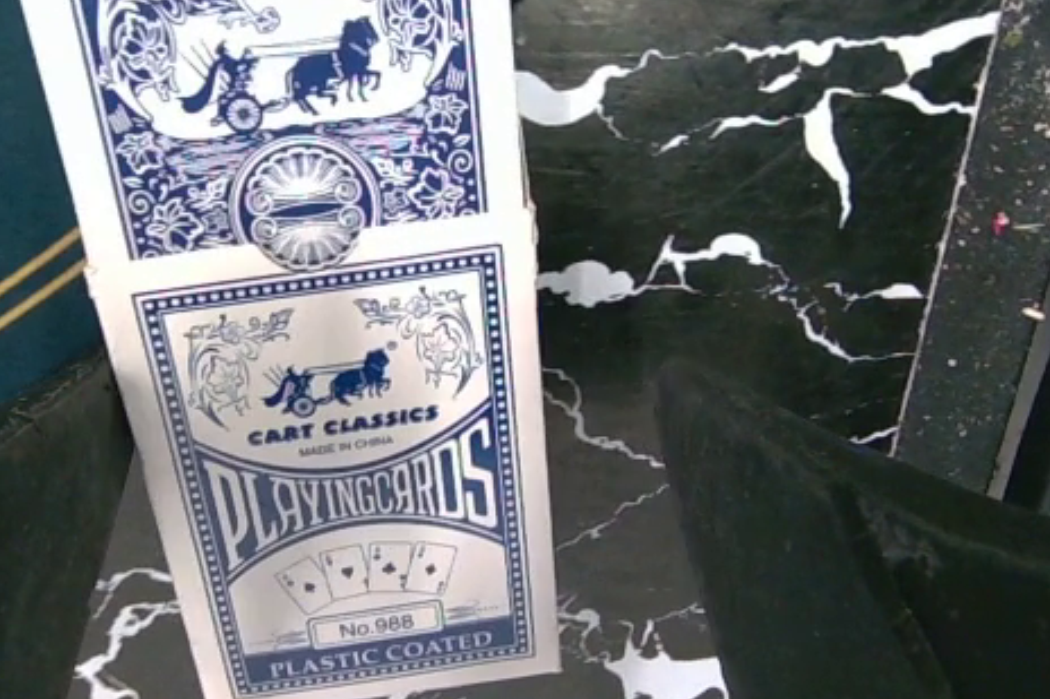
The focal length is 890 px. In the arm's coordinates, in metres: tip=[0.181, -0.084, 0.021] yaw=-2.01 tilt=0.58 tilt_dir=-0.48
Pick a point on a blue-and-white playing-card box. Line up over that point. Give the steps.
Blue-and-white playing-card box: pixel (338, 421)
Where the gripper would land: (397, 377)
Error right in the picture ≈ -0.009 m
Error up in the picture ≈ -0.002 m
Picture right, in the arm's axes = (cos(yaw), sin(yaw)) = (cos(-2.01), sin(-2.01)) = (-0.425, -0.905)
Picture up, in the arm's axes = (-sin(yaw), cos(yaw)) = (0.905, -0.425)
Move = error right · picture right + error up · picture up = -0.009 · (-0.425, -0.905) + (-0.002) · (0.905, -0.425) = (0.002, 0.009) m
New position = tip + move = (0.181, -0.084) + (0.002, 0.009) = (0.183, -0.075) m
Distance to move = √(0.002² + 0.009²) = 0.009 m
Lined up to begin with (within 0.02 m)? 0.009 < 0.02, so yes
